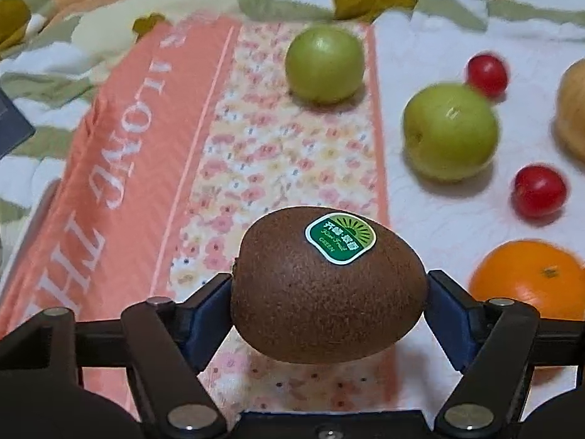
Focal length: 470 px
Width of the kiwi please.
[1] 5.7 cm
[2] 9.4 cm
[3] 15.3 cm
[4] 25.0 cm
[1]
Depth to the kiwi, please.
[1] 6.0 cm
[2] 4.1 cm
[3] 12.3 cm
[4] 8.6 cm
[3]
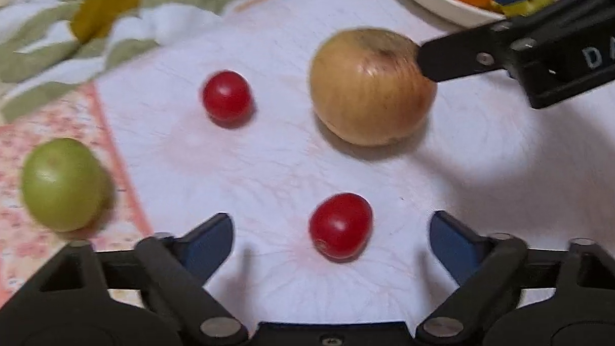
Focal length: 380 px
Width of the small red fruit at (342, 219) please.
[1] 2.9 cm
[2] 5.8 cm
[1]
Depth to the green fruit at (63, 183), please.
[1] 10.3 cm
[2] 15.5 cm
[2]
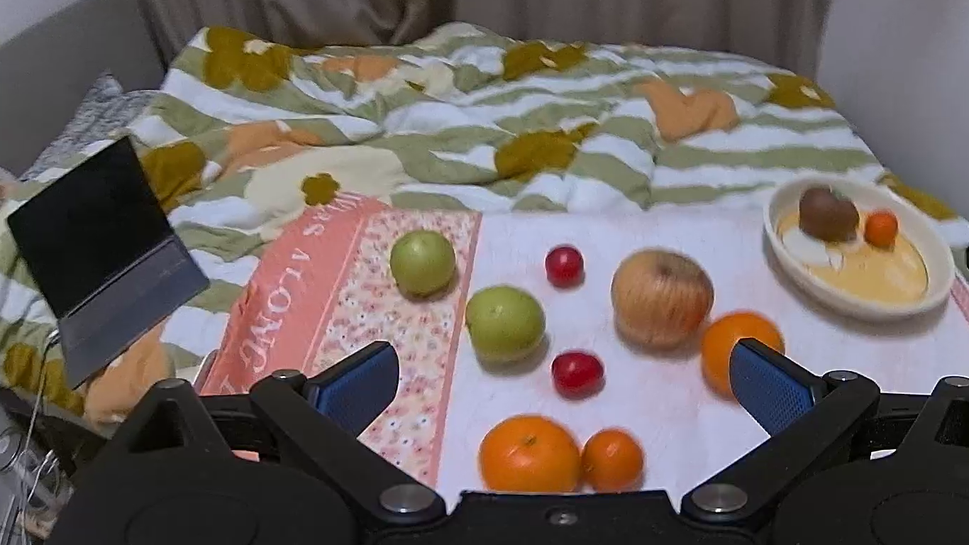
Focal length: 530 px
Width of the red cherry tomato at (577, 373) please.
3.3 cm.
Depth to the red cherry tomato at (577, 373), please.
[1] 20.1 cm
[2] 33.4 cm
[2]
